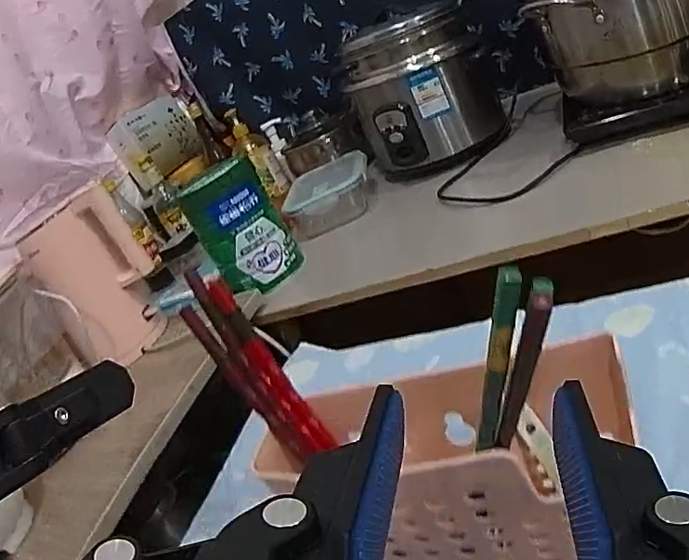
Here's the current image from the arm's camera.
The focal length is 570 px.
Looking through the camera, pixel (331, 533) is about 81 mm away.
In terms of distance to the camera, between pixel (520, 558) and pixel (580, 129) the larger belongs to pixel (580, 129).
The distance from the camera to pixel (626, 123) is 692 mm.
